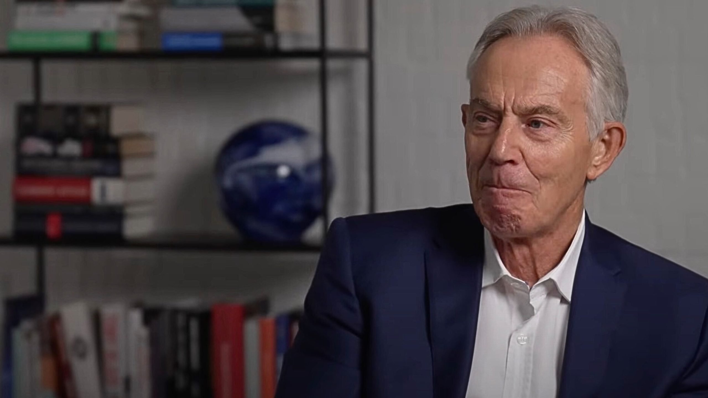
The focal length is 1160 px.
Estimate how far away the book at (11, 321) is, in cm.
287.3
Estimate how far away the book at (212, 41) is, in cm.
265.4
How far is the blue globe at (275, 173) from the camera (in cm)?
266.0
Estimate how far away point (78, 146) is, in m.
2.781
